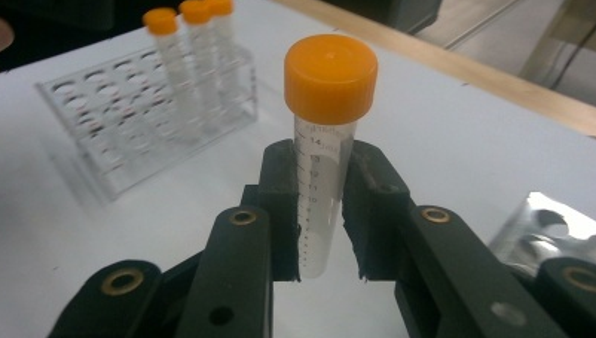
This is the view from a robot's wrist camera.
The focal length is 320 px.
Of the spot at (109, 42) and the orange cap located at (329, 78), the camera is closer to the orange cap located at (329, 78).
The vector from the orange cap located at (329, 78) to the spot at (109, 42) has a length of 48.0 centimetres.
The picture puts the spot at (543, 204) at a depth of 18.0 centimetres.
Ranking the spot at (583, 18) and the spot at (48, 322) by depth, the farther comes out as the spot at (583, 18).
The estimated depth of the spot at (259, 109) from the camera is 34.7 centimetres.
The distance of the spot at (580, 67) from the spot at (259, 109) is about 213.4 centimetres.
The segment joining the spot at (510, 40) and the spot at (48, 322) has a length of 243.2 centimetres.
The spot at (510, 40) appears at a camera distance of 195.1 centimetres.
